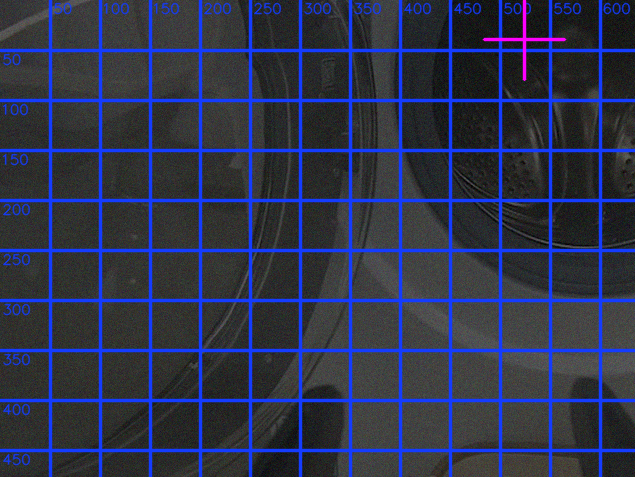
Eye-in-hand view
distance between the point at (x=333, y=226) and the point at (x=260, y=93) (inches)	3.5
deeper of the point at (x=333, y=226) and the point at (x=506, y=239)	point at (x=506, y=239)
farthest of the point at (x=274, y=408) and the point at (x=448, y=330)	point at (x=448, y=330)
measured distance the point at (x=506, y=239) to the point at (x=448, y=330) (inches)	3.9
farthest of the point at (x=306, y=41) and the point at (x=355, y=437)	point at (x=355, y=437)
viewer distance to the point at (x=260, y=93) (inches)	14.0
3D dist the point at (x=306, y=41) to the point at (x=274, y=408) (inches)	7.3
